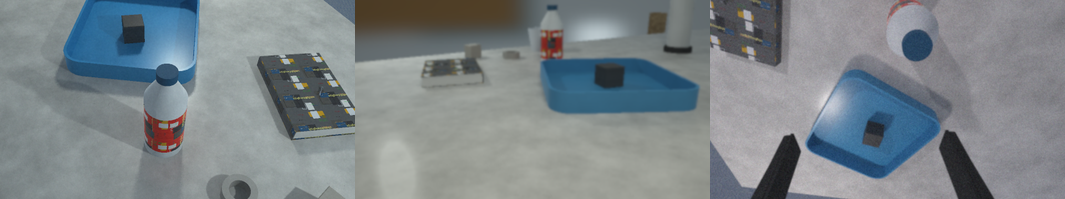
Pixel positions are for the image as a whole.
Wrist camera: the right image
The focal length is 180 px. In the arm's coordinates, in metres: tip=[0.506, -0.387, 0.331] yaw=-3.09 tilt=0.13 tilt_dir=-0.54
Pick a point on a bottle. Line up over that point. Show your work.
Bottle: pixel (909, 23)
Where the gripper would land: (883, 28)
Error right in the picture ≈ 0.031 m
Error up in the picture ≈ 0.039 m
Picture right, in the arm's axes = (cos(yaw), sin(yaw)) = (cos(-3.09), sin(-3.09)) = (-0.999, -0.052)
Picture up, in the arm's axes = (-sin(yaw), cos(yaw)) = (0.052, -0.999)
Move = error right × picture right + error up × picture up = 0.031 × (-0.999, -0.052) + 0.039 × (0.052, -0.999) = (-0.029, -0.041) m
New position = tip + move = (0.506, -0.387) + (-0.029, -0.041) = (0.477, -0.428) m
Length of the move = √((-0.029)² + (-0.041)²) = 0.050 m
Already lined up (within 0.02 m)? 0.050 ≥ 0.02, so no
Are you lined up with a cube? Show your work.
Cube: pixel (873, 134)
Where the gripper would land: (883, 28)
Error right in the picture ≈ -0.014 m
Error up in the picture ≈ -0.232 m
Picture right, in the arm's axes = (cos(yaw), sin(yaw)) = (cos(-3.09), sin(-3.09)) = (-0.999, -0.052)
Picture up, in the arm's axes = (-sin(yaw), cos(yaw)) = (0.052, -0.999)
Move = error right × picture right + error up × picture up = -0.014 × (-0.999, -0.052) + (-0.232) × (0.052, -0.999) = (0.002, 0.232) m
New position = tip + move = (0.506, -0.387) + (0.002, 0.232) = (0.508, -0.155) m
Length of the move = √(0.002² + 0.232²) = 0.232 m
Lined up (within 0.02 m)? 0.232 ≥ 0.02, so no
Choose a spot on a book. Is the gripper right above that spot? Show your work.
Book: pixel (747, 1)
Where the gripper would land: (883, 28)
Error right in the picture ≈ -0.232 m
Error up in the picture ≈ 0.050 m
Picture right, in the arm's axes = (cos(yaw), sin(yaw)) = (cos(-3.09), sin(-3.09)) = (-0.999, -0.052)
Picture up, in the arm's axes = (-sin(yaw), cos(yaw)) = (0.052, -0.999)
Move = error right × picture right + error up × picture up = -0.232 × (-0.999, -0.052) + 0.050 × (0.052, -0.999) = (0.234, -0.038) m
New position = tip + move = (0.506, -0.387) + (0.234, -0.038) = (0.740, -0.425) m
Length of the move = √(0.234² + (-0.038)²) = 0.237 m
Lined up (within 0.02 m)? 0.237 ≥ 0.02, so no
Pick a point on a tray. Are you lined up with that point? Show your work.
Tray: pixel (854, 118)
Where the gripper would land: (883, 28)
Error right in the picture ≈ -0.068 m
Error up in the picture ≈ -0.224 m
Picture right, in the arm's axes = (cos(yaw), sin(yaw)) = (cos(-3.09), sin(-3.09)) = (-0.999, -0.052)
Picture up, in the arm's axes = (-sin(yaw), cos(yaw)) = (0.052, -0.999)
Move = error right × picture right + error up × picture up = -0.068 × (-0.999, -0.052) + (-0.224) × (0.052, -0.999) = (0.056, 0.227) m
New position = tip + move = (0.506, -0.387) + (0.056, 0.227) = (0.562, -0.160) m
Length of the move = √(0.056² + 0.227²) = 0.234 m
Lined up (within 0.02 m)? 0.234 ≥ 0.02, so no
